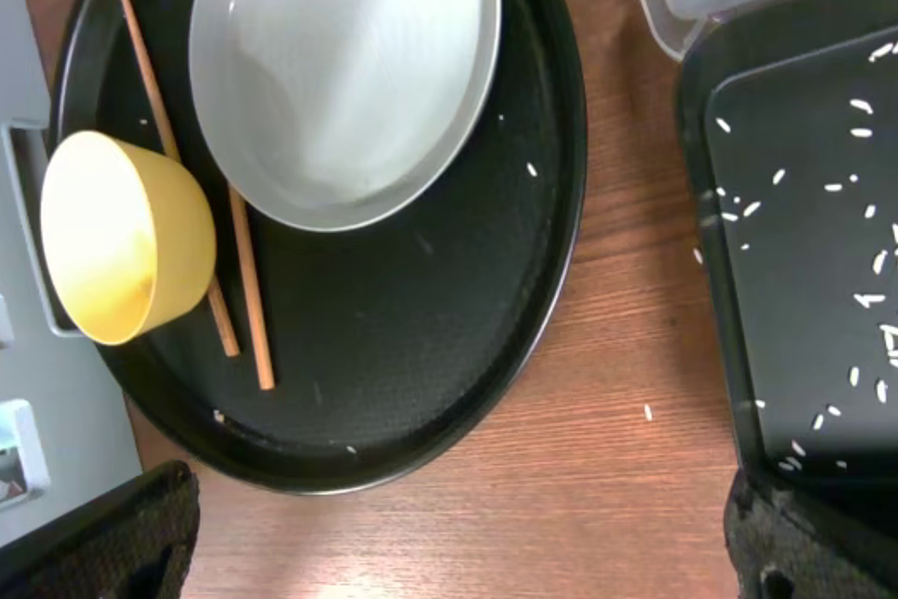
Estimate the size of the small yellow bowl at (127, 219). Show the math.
Real size ≈ 11.7 cm
Edges: (77, 134), (167, 321)
Apparent size = sqrt((167 - 77)^2 + (321 - 134)^2) = 208 px
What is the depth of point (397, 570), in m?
0.315
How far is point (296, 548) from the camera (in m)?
0.345
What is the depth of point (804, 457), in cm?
22.3
